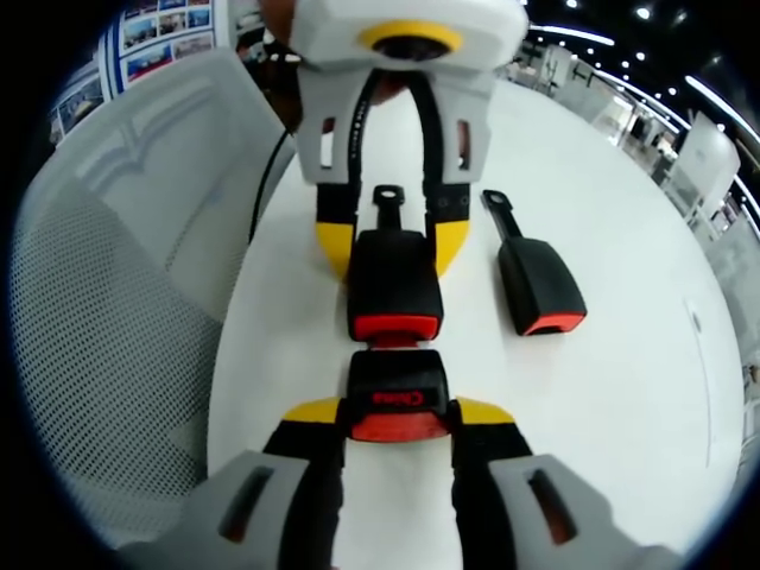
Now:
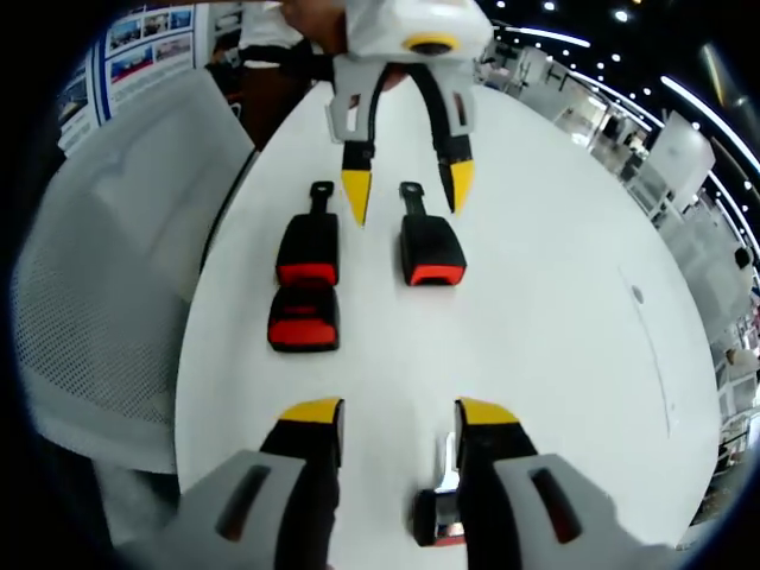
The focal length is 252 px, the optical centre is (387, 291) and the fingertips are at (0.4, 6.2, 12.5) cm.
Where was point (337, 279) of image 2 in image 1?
[435, 333]
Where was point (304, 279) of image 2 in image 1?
[390, 334]
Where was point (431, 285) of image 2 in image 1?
[543, 334]
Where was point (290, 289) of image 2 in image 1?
[373, 352]
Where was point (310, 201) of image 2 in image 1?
[375, 211]
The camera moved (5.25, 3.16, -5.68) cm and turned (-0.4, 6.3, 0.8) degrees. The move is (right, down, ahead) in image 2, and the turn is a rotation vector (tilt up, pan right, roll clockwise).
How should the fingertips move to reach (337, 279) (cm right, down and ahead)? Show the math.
In image 1: (435, 333)
Lens distortion: small
Corrected for the turn = (435, 333) rotated by (0.4, -6.3, -0.8) degrees = (407, 330)
Parallax in x = 407 - 337 = 70 px
Pixels from centre = 407 - 387 = 20 px
Depth = (focal length * move right - pixels from centre * move ahead) / parallax = (252 * 5.25 - 20 * (-5.68)) / 70 = (1323 - (-113.6)) / 70 = 1436.6 / 70 = 20.5 cm
Right of the camera = (x - centre x) * depth / focal length = (337 - 387) * 20.5 / 252 = -4.1 cm
Down from the camera = (y - centre y) * depth / focal length = (279 - 291) * 20.5 / 252 = -1.0 cm
Offset = (right, down, depth) - fingertips = (-4.1, -1.0, 20.5) - (0.4, 6.2, 12.5) = (-4.5, -7.2, 8.0) cm
Between the fingers? no
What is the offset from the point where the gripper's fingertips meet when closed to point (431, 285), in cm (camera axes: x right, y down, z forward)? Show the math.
In image 1: (543, 334)
Lens distortion: too large to triangulate
Estimated depth ~ 22.1 cm
Right of the camera = (x - centre x) * depth / focal length = (431 - 387) * 22.1 / 252 = 3.9 cm
Down from the camera = (y - centre y) * depth / focal length = (285 - 291) * 22.1 / 252 = -0.5 cm
Offset = (right, down, depth) - fingertips = (3.9, -0.5, 22.1) - (0.4, 6.2, 12.5) = (3.5, -6.7, 9.6) cm
Between the fingers? no
